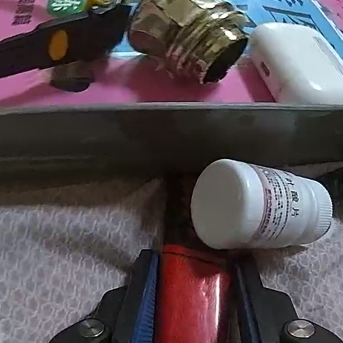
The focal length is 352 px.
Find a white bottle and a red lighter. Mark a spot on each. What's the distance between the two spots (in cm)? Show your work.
White bottle: at (257, 205), depth ≈ 9.5 cm
Red lighter: at (189, 316), depth ≈ 9.6 cm
Gap in the image plane ≈ 3.8 cm
Depth gap = 9.6 − 9.5 = 0.1 cm
Distance = √(gap in the image plane² + depth gap²) = √(3.8² + 0.1²) = 3.8 cm
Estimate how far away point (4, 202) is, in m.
0.10
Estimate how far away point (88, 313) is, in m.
0.09
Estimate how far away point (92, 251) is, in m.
0.10
